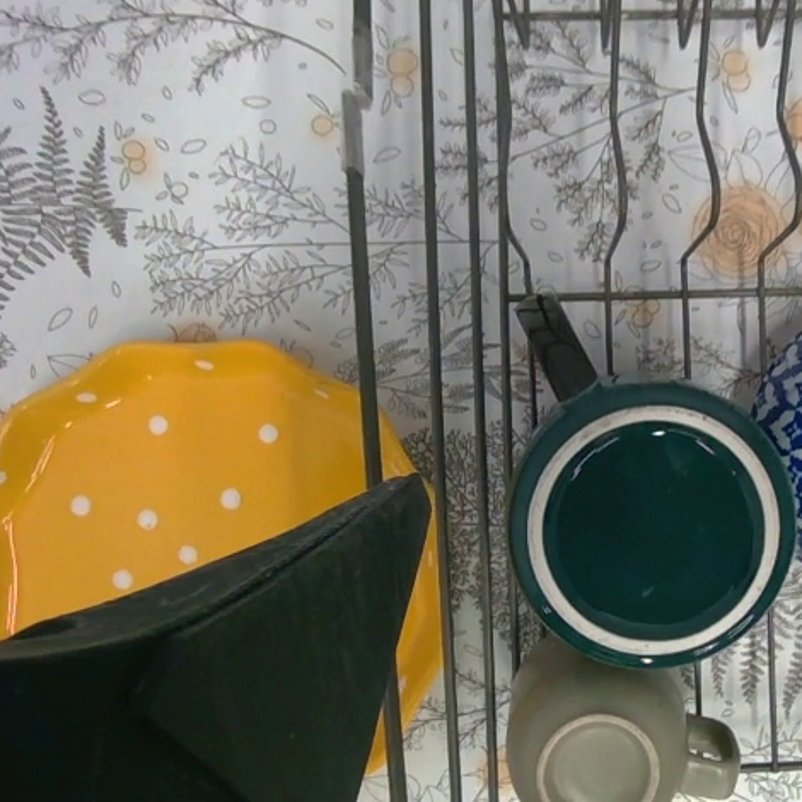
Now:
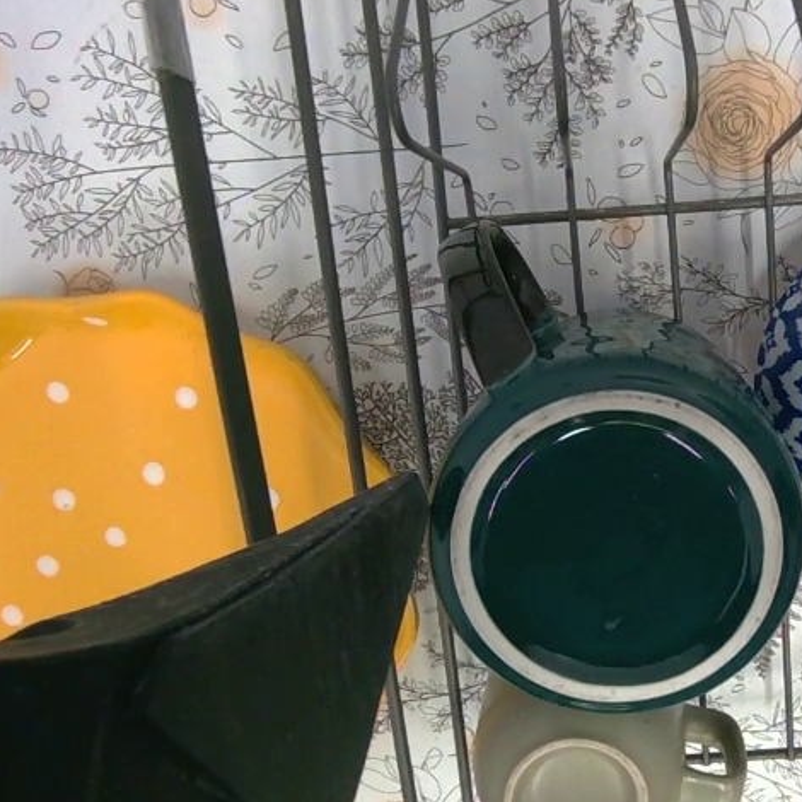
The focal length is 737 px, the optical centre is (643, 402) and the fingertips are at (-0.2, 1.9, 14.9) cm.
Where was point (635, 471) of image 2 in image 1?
[670, 469]
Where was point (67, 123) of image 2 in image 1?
[199, 209]
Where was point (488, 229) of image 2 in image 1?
[554, 297]
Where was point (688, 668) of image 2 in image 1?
[705, 627]
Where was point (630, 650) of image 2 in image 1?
[660, 611]
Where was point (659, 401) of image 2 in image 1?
[690, 415]
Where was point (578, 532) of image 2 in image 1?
[625, 514]
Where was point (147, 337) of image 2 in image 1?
[244, 380]
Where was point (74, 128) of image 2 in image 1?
[204, 213]
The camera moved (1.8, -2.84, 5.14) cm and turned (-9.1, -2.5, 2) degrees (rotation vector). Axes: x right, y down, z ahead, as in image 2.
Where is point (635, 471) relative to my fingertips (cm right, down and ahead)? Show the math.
Match in image 1: (670, 469)
Lens distortion: small
Corrected for the turn = (670, 469) rotated by (9.1, 2.5, -2) degrees = (703, 350)
Disparity in y = 350 − 471 = -121 px
Pixels from centre = 350 − 402 = -52 px
Depth = (focal length × move down − pixels from centre × move ahead) / disparity = (737 × (-2.84) − (-52) × 5.14) / (-121) = (-2093.08 − (-267.28)) / (-121) = -1825.8 / (-121) = 15.1 cm
Right of the camera = (x − centre x) × depth / focal length = (635 − 643) × 15.1 / 737 = -0.2 cm
Down from the camera = (y − centre y) × depth / focal length = (471 − 402) × 15.1 / 737 = 1.4 cm
Offset = (right, down, depth) − fingertips = (-0.2, 1.4, 15.1) − (-0.2, 1.9, 14.9) = (0.0, -0.5, 0.2) cm
Would closing now pinch that exact spot? yes
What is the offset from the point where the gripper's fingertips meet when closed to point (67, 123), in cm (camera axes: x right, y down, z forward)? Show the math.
Match in image 1: (199, 209)
Lens distortion: small
Corrected for the turn = (199, 209) rotated by (9.1, 2.5, -2) degrees = (211, 100)
Disparity in x = 211 − 67 = 144 px
Pixels from centre = 211 − 643 = -432 px
Depth = (focal length × move right − pixels from centre × move ahead) / disparity = (737 × 1.8 − (-432) × 5.14) / 144 = (1326.6 − (-2220.48)) / 144 = 3547.08 / 144 = 24.6 cm
Right of the camera ≈ -19.5 cm
Down from the camera ≈ -9.5 cm
Offset = (right, down, depth) − fingertips = (-19.5, -9.5, 24.6) − (-0.2, 1.9, 14.9) = (-19.3, -11.4, 9.7) cm
Would closing now pinch that exact spot? no
